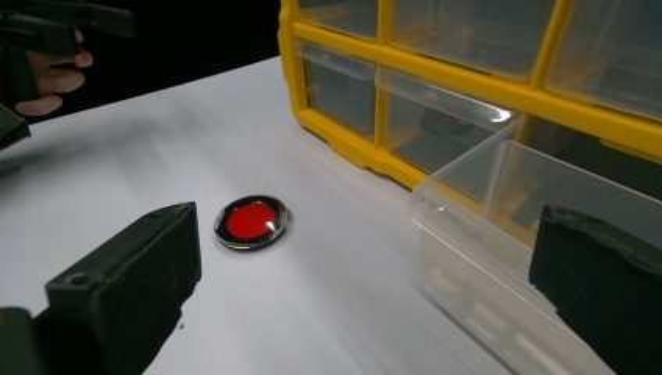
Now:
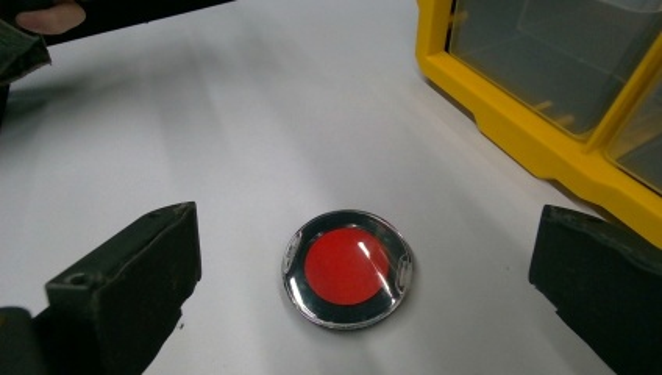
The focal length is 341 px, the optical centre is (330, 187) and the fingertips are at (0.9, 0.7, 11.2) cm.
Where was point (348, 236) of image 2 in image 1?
[252, 207]
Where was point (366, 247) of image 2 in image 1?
[262, 211]
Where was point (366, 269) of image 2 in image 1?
[262, 221]
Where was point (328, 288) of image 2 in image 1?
[241, 232]
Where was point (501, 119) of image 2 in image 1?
[339, 140]
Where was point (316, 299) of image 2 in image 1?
[234, 237]
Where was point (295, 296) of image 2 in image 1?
[222, 238]
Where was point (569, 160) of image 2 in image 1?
[369, 154]
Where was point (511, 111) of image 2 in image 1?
[343, 135]
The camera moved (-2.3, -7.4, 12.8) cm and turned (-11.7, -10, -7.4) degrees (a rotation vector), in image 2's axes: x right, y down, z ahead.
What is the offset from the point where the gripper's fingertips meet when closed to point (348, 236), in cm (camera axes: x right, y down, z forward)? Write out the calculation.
Match in image 1: (252, 207)
Lens distortion: small
With the camera's turn undone = (252, 207) rotated by (11.7, 10, 7.4) degrees = (315, 131)
Parallax in y = 131 − 236 = -105 px
Pixels from centre = 131 − 187 = -56 px
Depth = (focal length × move down − pixels from centre × move ahead) / parallax = (341 × (-7.4) − (-56) × 12.8) / (-105) = (-2523.4 − (-716.8)) / (-105) = -1806.6 / (-105) = 17.2 cm
Right of the camera = (x − centre x) × depth / focal length = (348 − 330) × 17.2 / 341 = 0.9 cm
Down from the camera = (y − centre y) × depth / focal length = (236 − 187) × 17.2 / 341 = 2.5 cm
From the fingertips = (right, down, depth) − fingertips = (0.9, 2.5, 17.2) − (0.9, 0.7, 11.2) = (0.0, 1.8, 6.0) cm
Would closing now pinch that exact spot? no
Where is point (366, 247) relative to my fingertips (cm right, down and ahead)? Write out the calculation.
Match in image 1: (262, 211)
Lens distortion: small
With the camera's turn undone = (262, 211) rotated by (11.7, 10, 7.4) degrees = (324, 136)
Parallax in y = 136 − 247 = -111 px
Pixels from centre = 136 − 187 = -51 px
Depth = (focal length × move down − pixels from centre × move ahead) / parallax = (341 × (-7.4) − (-51) × 12.8) / (-111) = (-2523.4 − (-652.8)) / (-111) = -1870.6 / (-111) = 16.9 cm
Right of the camera = (x − centre x) × depth / focal length = (366 − 330) × 16.9 / 341 = 1.8 cm
Down from the camera = (y − centre y) × depth / focal length = (247 − 187) × 16.9 / 341 = 3.0 cm
From the fingertips = (right, down, depth) − fingertips = (1.8, 3.0, 16.9) − (0.9, 0.7, 11.2) = (0.9, 2.3, 5.7) cm
Would closing now pinch that exact spot? no
